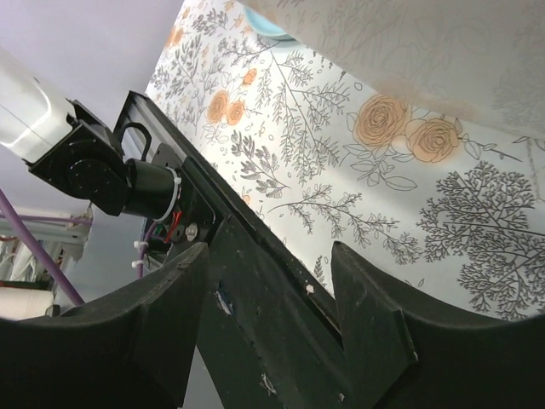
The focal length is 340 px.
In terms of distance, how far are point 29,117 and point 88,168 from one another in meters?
0.059

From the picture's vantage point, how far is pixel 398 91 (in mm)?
203

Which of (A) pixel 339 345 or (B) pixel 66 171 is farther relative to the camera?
(B) pixel 66 171

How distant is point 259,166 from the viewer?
30.4 cm

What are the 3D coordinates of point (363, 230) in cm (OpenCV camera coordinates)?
(5.8, 1.4, 21.4)

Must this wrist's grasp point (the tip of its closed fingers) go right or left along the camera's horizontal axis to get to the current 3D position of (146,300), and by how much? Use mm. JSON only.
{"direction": "left", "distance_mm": 30}

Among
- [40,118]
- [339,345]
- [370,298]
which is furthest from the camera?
[40,118]

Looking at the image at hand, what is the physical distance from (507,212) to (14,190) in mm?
721

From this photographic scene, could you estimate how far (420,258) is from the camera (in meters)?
0.184

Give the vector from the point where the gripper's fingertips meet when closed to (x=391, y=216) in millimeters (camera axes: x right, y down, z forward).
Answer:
(73, -14, 53)

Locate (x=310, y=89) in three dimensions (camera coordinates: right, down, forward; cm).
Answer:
(3.1, -9.8, 27.6)

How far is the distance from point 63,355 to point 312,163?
225 millimetres

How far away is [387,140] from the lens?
21.5 centimetres

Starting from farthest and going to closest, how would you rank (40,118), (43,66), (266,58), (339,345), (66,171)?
(43,66)
(266,58)
(66,171)
(40,118)
(339,345)

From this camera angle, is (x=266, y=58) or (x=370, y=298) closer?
(x=370, y=298)

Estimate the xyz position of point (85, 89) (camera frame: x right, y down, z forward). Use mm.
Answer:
(-320, -204, 567)

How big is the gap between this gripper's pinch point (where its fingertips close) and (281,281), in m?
0.117

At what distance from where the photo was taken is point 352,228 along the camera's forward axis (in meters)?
0.220

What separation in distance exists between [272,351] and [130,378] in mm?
196

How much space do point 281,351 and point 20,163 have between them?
22.96 inches

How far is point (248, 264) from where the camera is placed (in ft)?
0.955

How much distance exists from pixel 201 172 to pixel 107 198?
0.329ft

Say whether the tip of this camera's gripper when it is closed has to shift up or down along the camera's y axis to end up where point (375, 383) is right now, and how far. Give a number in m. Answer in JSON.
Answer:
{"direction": "down", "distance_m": 0.026}

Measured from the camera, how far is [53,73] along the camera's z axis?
20.92 inches

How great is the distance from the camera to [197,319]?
125 millimetres

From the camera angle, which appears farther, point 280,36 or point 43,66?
point 43,66

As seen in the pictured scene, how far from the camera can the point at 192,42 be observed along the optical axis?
0.470 m
